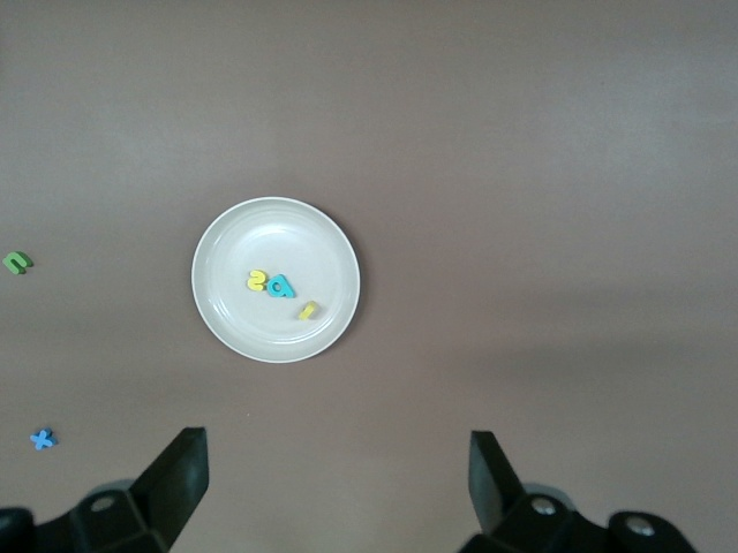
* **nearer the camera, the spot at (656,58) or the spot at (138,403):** The spot at (656,58)
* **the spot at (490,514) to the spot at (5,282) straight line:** 0.664 m
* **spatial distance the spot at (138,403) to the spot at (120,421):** 0.037 m
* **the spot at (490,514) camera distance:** 0.121 m
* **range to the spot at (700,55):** 0.494 m
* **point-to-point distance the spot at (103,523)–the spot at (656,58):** 0.627 m
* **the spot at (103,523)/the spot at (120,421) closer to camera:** The spot at (103,523)
